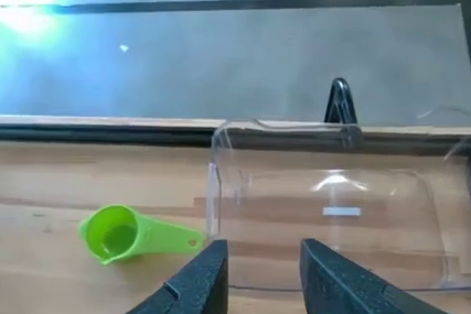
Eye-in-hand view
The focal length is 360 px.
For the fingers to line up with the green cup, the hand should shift 0.145 meters to the left.
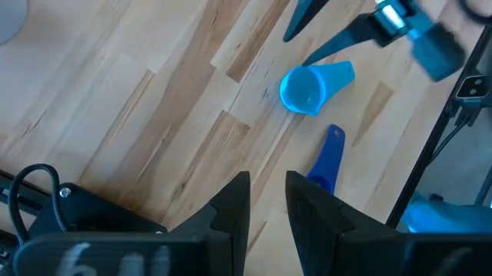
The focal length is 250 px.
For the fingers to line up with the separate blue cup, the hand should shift 0.070 meters to the right.
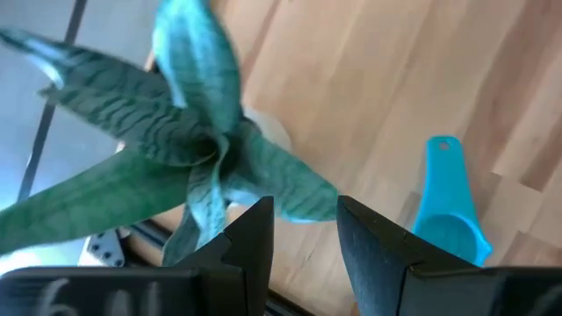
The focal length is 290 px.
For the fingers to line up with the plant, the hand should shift 0.071 meters to the left.
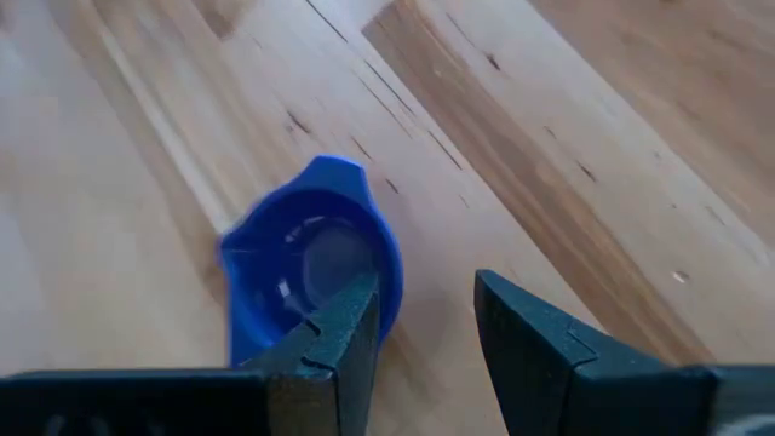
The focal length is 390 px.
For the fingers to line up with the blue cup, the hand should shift 0.038 meters to the left.
